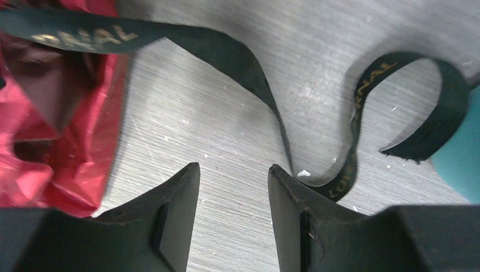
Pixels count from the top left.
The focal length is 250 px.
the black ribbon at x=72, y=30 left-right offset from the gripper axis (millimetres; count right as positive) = -63
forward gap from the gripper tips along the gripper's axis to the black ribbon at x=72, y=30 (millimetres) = 14
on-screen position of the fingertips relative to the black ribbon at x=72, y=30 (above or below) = below
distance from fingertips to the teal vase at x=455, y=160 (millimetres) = 145
